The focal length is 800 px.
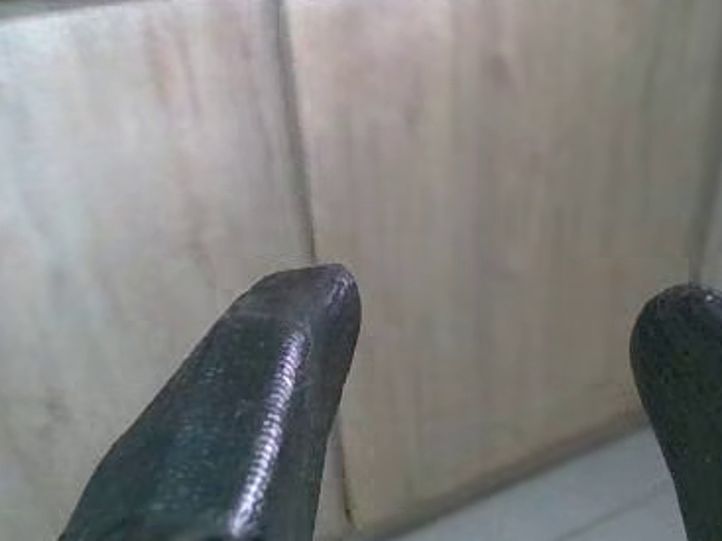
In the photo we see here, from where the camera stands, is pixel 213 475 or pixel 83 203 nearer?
pixel 213 475

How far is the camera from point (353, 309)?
0.341 ft

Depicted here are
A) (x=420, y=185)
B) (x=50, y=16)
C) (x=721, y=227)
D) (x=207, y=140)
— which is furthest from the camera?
(x=721, y=227)

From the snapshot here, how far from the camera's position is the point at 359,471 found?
0.91 m

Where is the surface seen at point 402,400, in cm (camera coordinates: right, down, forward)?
(4.6, 13.9, 87.1)

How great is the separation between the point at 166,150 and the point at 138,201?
0.05m

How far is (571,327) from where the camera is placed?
921 millimetres

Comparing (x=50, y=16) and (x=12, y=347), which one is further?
(x=12, y=347)

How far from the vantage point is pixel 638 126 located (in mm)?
798

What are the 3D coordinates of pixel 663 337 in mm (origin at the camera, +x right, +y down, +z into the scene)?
(36, 8, 93)

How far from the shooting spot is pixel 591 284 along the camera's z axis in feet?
2.93

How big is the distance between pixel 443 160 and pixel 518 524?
0.50 m

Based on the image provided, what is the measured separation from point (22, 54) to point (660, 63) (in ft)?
1.86

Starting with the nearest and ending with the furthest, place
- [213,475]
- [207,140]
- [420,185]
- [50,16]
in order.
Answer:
[213,475]
[50,16]
[207,140]
[420,185]

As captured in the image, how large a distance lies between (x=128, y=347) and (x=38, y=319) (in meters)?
0.08

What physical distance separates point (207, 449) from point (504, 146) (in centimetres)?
70.8

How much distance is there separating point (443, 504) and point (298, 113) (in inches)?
22.23

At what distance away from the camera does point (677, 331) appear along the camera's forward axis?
0.09m

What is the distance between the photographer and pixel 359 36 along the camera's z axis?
631mm

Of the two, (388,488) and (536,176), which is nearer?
(536,176)

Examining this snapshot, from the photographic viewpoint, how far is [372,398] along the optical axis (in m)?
0.85

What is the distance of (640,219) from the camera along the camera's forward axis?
0.87 meters

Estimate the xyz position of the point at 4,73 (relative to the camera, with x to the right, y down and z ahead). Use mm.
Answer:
(-237, -132, 556)
